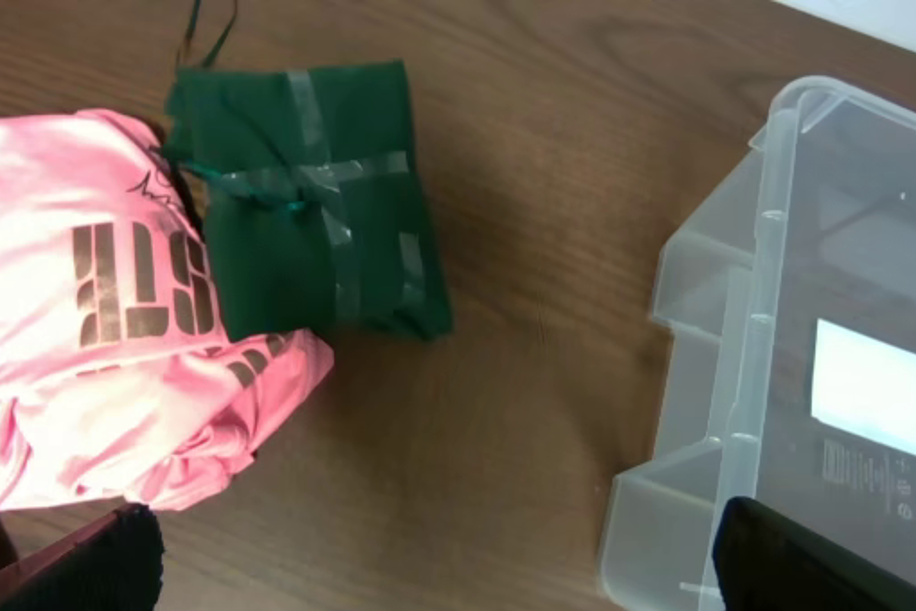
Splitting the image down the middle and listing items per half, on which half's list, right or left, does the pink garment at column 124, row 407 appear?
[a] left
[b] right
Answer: [a] left
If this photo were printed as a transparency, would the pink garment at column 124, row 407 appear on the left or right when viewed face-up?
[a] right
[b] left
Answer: [b] left
